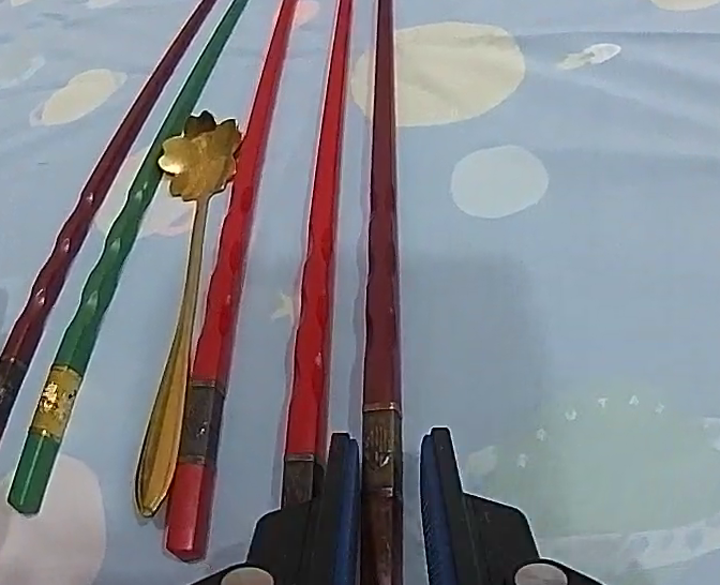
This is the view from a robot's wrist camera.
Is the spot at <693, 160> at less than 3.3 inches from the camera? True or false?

false

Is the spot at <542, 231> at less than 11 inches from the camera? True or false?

true

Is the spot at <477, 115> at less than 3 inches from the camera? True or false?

false

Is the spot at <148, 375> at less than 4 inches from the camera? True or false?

false

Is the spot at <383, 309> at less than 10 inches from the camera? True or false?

true

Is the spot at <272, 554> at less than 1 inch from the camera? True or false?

false

